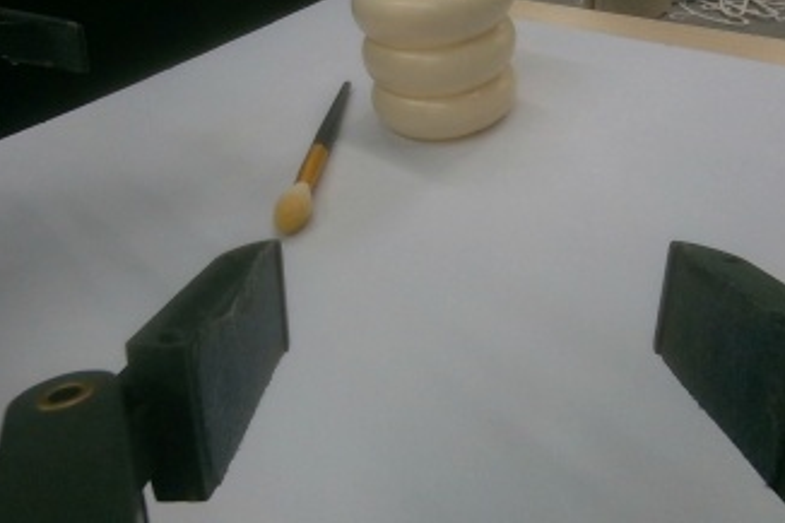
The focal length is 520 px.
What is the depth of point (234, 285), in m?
0.080
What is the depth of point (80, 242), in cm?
32.0
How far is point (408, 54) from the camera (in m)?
0.315
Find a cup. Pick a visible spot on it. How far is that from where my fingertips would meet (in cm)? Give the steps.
Where the fingertips would meet: pixel (463, 274), depth ≈ 11.2 cm
Cup: pixel (437, 25), depth ≈ 29.5 cm
Ahead = object depth - fingertip depth = 29.5 - 11.2 = 18.3 cm
Right of the fingertips ≈ 0.0 cm
Down from the fingertips ≈ -12.7 cm
Total distance = √(ahead² + right² + down²) = √(18.3² + 0.0² + (-12.7)²) = 22.3 cm
